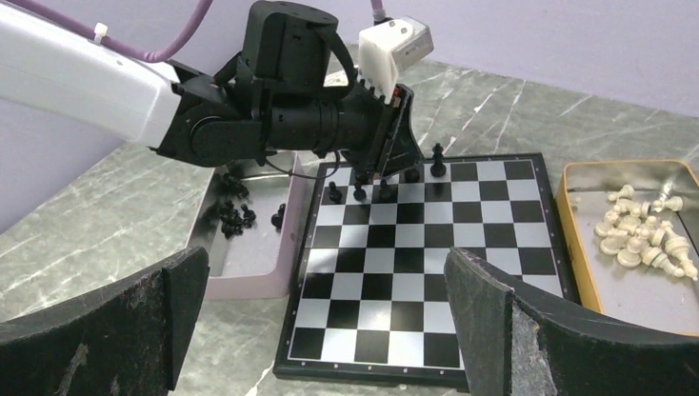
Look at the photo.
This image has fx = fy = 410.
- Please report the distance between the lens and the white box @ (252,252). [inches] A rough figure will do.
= 20
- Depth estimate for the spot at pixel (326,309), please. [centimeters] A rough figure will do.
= 42
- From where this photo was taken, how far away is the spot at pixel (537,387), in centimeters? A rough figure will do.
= 8
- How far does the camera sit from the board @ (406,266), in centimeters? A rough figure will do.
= 43
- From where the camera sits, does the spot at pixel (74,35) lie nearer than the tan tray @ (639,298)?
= Yes
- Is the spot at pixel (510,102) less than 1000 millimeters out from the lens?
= Yes
